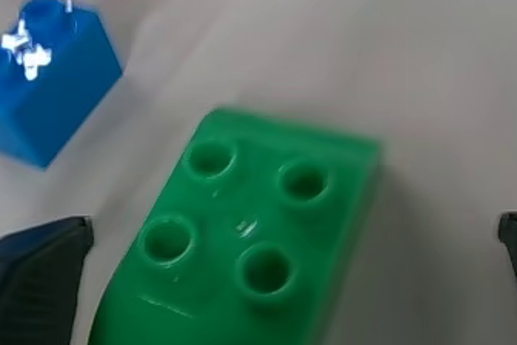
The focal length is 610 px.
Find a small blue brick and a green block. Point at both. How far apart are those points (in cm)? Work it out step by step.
Small blue brick: at (26, 90), depth ≈ 12.4 cm
Green block: at (219, 298), depth ≈ 9.1 cm
Difference in the image plane ≈ 5.5 cm
Depth difference = 12.4 - 9.1 = 3.3 cm
Distance = sqrt(difference in the image plane^2 + depth difference^2) = sqrt(5.5^2 + 3.3^2) = 6.4 cm
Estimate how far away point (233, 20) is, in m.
0.156
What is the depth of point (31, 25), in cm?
12.9
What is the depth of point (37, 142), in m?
0.131
